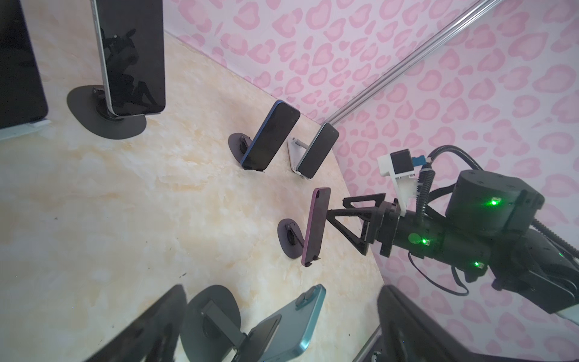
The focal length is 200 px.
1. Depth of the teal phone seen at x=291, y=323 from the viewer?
~0.202m
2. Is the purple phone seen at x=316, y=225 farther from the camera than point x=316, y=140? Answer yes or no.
No
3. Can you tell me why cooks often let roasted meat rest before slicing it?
Resting helps the meat keep more of its juices when it is cut.
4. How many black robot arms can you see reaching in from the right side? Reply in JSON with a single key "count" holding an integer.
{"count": 1}
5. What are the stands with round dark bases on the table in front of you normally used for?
Holding phones upright
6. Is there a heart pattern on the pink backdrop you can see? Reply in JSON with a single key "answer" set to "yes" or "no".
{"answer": "yes"}
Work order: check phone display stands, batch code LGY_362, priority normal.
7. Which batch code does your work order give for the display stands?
LGY_362
